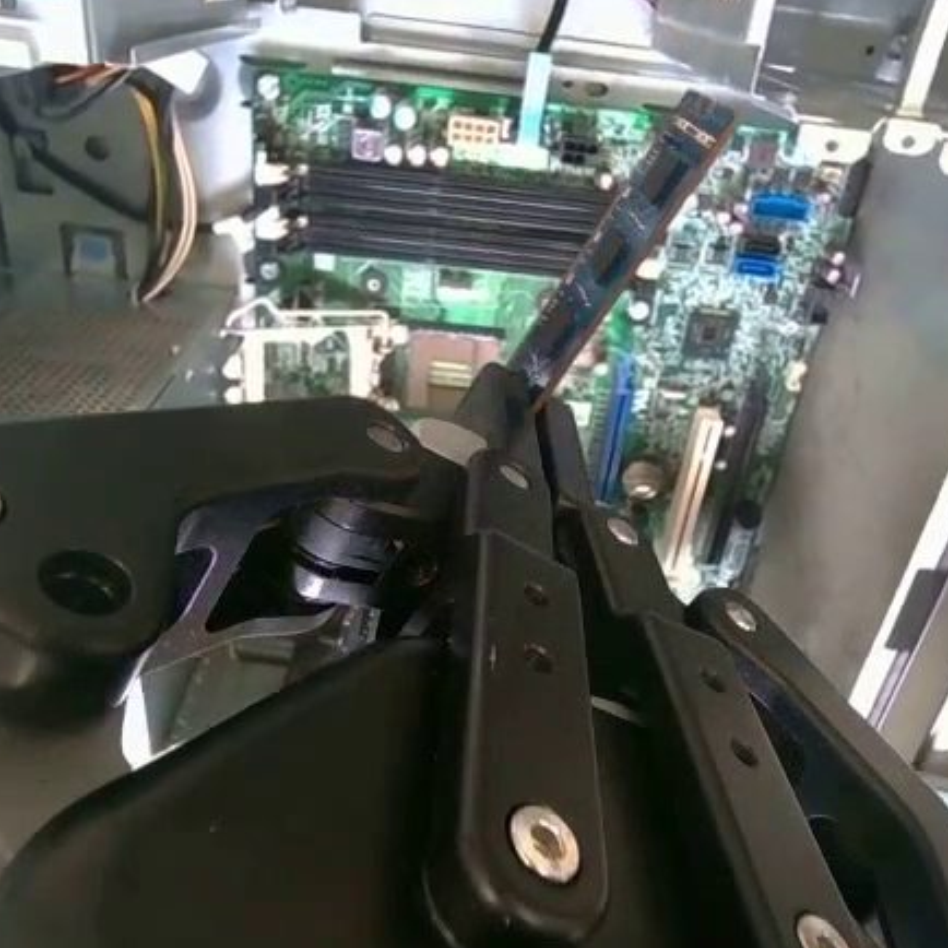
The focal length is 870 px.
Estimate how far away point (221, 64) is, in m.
0.332
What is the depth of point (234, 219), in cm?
35.0
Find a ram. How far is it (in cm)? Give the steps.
Position in the image: (636, 219)
Edge pixels: (527, 388), (717, 100)
Apparent size = √((717 - 527)² + (388 - 100)²) = 345 px
True size ≈ 5.6 cm
Distance = focal length · true size / apparent size = 870 · 5.6 / 345 = 14.1 cm
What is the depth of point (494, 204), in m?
0.344
